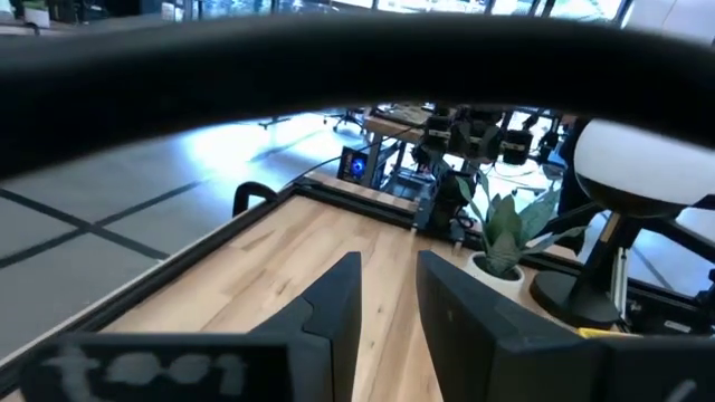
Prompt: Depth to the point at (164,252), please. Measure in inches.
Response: 76 in.

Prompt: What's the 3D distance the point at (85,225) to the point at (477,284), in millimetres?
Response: 2502 mm.

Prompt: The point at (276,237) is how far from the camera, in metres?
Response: 0.71 m.

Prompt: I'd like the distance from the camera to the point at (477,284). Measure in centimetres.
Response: 8 cm.

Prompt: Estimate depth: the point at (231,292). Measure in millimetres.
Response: 542 mm.

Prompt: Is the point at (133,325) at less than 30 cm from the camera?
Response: No.

